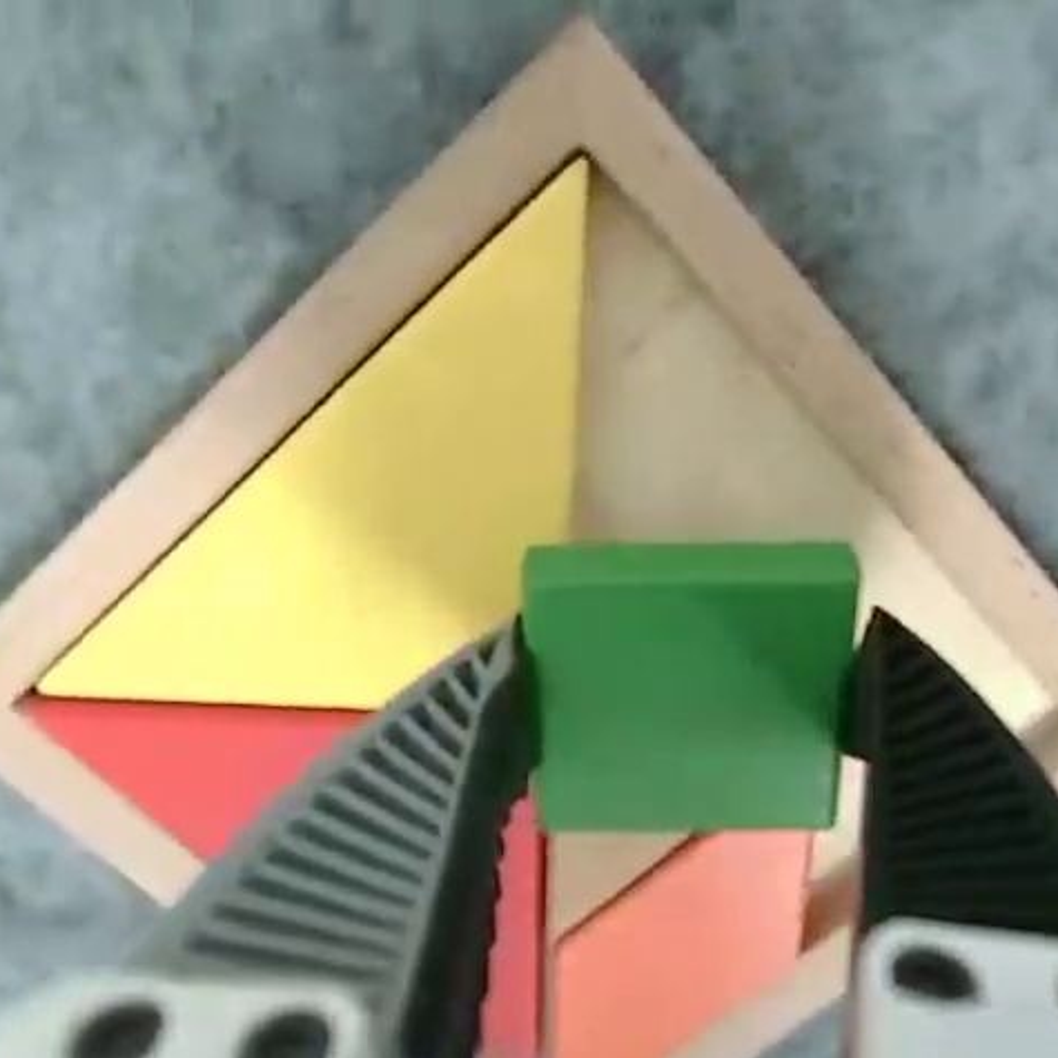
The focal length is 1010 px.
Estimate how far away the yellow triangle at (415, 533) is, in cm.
11.7
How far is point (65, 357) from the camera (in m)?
0.12
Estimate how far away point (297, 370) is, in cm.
11.5
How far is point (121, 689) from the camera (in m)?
0.13
